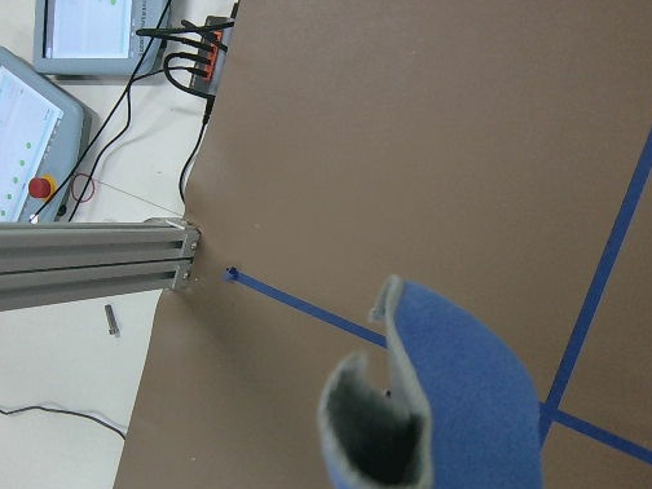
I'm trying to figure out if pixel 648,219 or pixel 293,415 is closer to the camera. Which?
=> pixel 648,219
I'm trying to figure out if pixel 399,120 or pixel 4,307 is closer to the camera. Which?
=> pixel 4,307
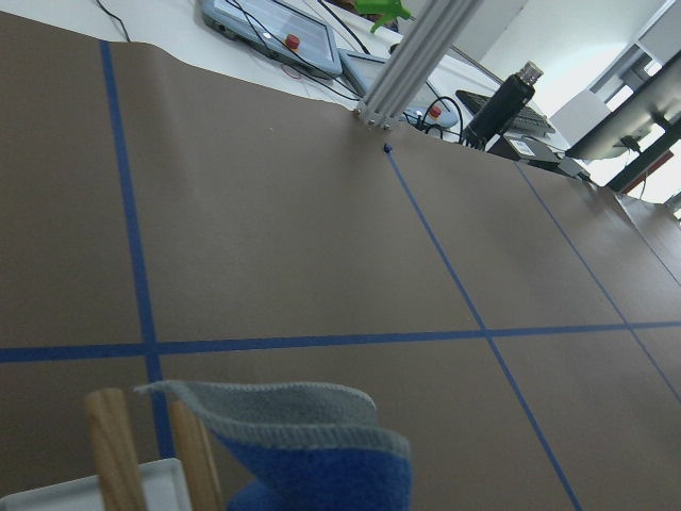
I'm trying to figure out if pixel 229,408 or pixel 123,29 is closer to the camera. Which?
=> pixel 229,408
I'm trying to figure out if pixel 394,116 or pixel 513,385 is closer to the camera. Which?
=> pixel 513,385
